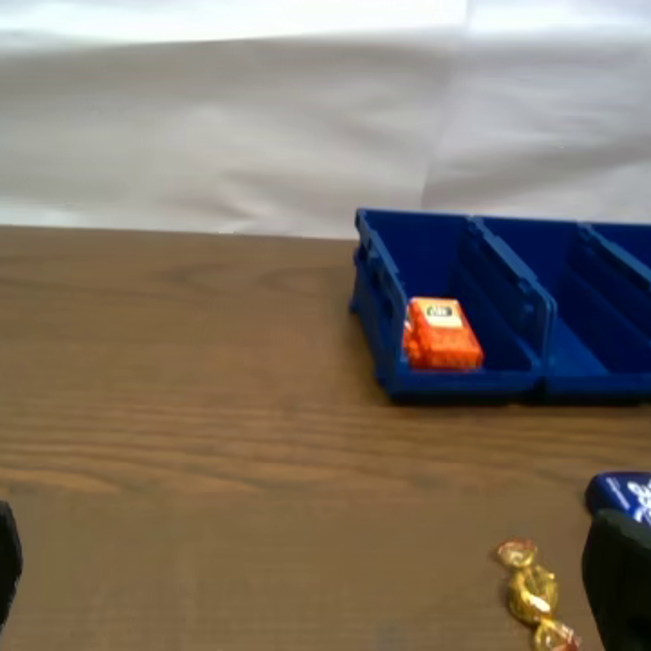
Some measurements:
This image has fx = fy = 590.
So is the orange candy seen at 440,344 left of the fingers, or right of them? right
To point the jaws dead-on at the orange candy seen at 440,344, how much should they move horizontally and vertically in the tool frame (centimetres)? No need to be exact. 8 centimetres to the right, then 11 centimetres down
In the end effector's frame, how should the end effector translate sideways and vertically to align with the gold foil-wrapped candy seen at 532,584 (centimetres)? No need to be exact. 11 centimetres to the right, then 16 centimetres down
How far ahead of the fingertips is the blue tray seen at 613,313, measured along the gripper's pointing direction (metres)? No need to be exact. 0.35 metres
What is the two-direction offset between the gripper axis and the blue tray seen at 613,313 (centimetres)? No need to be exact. 23 centimetres to the right, then 12 centimetres down
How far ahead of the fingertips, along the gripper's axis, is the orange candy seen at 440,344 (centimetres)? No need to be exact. 27 centimetres
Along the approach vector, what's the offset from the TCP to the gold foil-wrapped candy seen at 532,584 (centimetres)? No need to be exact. 13 centimetres
